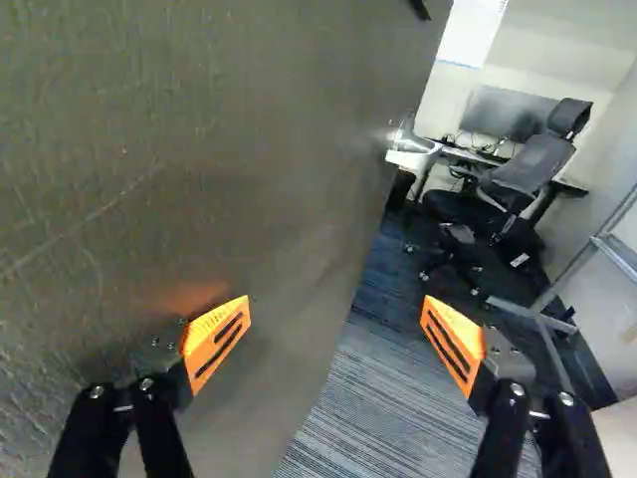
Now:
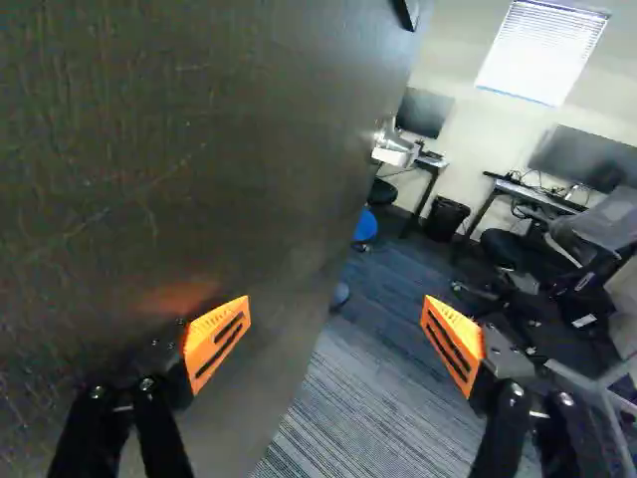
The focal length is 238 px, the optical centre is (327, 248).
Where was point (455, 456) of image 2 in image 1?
[414, 389]
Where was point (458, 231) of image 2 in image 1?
[408, 197]
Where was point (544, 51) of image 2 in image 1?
[463, 13]
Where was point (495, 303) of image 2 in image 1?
[442, 256]
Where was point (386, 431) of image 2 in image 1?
[352, 381]
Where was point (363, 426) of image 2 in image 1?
[332, 381]
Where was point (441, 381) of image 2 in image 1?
[400, 332]
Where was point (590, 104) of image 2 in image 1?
[507, 62]
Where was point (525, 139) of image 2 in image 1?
[454, 103]
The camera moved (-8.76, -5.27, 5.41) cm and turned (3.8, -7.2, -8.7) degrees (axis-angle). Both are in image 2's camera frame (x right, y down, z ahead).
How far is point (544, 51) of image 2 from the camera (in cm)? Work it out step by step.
Match in image 1: (463, 13)
Lens distortion: too large to triangulate
Estimated depth ~ 183.8 cm
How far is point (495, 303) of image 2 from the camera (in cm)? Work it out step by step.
Match in image 1: (442, 256)
Lens distortion: small
Without the rotation = (442, 256) rotated by (-3.8, 7.2, 8.7) degrees = (478, 294)
Parallax in x = 478 - 495 = -17 px
Pixels from centre = 478 - 327 = 151 px
Depth = (focal length * move right - pixels from centre * move ahead) / parallax = (238 * (-8.76) - 151 * 5.41) / (-17) = (-2084.88 - 816.91) / (-17) = -2901.79 / (-17) = 170.7 cm
